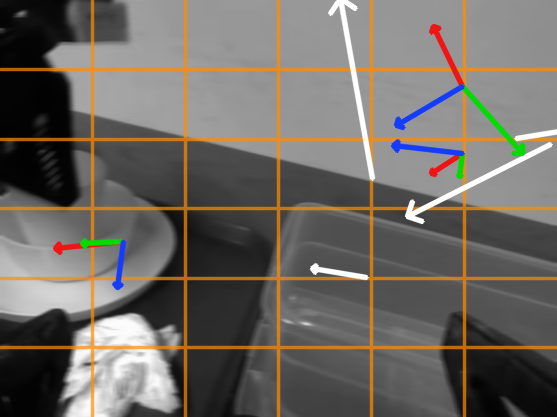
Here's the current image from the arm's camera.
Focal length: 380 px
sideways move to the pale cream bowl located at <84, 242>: left 14 cm
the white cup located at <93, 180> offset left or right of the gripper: left 13 cm
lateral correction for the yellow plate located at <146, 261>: left 10 cm
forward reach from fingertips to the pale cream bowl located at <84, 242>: 19 cm
